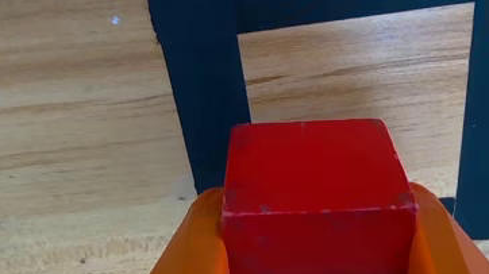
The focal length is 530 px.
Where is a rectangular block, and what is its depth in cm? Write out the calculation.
Location: (320, 208)
Edges: (223, 234), (413, 226)
Apparent size = sqrt((413 - 223)^2 + (234 - 226)^2) = 190 px
Real size ≈ 3.9 cm
Distance from the camera = focal length * real size / apparent size = 530 * 3.9 / 190 = 10.9 cm
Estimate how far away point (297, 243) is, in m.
0.11
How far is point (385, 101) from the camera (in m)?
0.15
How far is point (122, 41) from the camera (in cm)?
13.7
